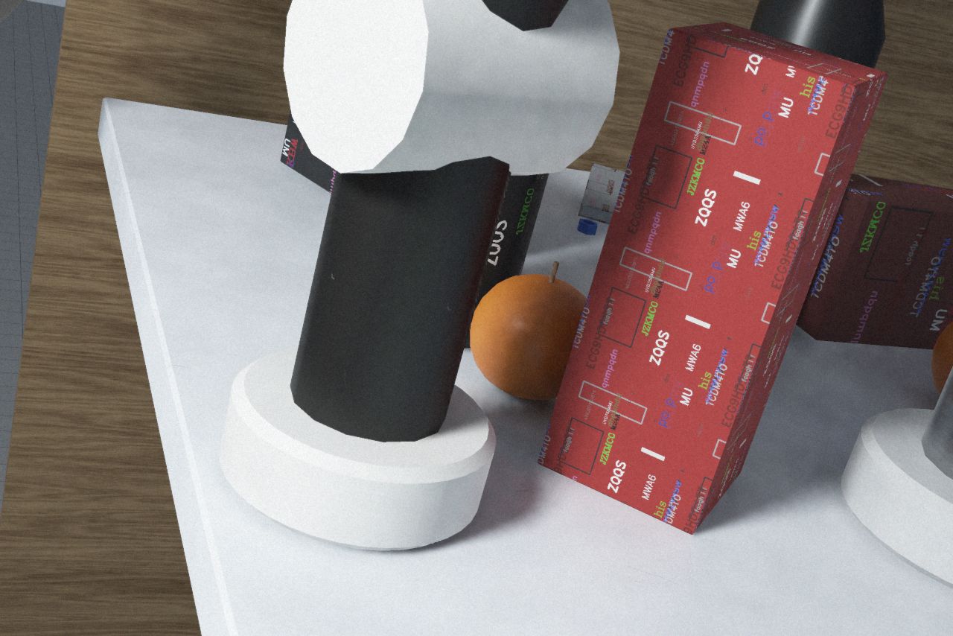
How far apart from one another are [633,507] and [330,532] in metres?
0.15

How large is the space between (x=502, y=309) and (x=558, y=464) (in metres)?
0.08

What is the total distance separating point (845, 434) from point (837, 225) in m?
0.17

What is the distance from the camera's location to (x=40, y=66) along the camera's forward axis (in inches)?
161.85

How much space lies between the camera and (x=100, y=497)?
1416 mm

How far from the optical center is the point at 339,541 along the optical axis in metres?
0.45

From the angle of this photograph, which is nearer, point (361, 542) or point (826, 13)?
point (361, 542)

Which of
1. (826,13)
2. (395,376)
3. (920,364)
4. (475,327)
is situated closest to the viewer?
(395,376)

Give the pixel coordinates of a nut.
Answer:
[587, 226]

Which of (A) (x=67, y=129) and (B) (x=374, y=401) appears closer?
(B) (x=374, y=401)

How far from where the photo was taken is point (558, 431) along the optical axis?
21.44 inches

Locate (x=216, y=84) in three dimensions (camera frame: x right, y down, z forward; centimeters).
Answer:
(-25.7, -23.0, 125.9)

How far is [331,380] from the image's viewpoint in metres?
0.46

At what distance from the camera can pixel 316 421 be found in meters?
0.46

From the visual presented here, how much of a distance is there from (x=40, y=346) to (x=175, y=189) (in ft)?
2.06

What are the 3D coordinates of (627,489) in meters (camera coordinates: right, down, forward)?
(0.063, 0.072, 0.536)

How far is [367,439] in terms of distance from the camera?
46.1 centimetres

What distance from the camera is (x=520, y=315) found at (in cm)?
58.1
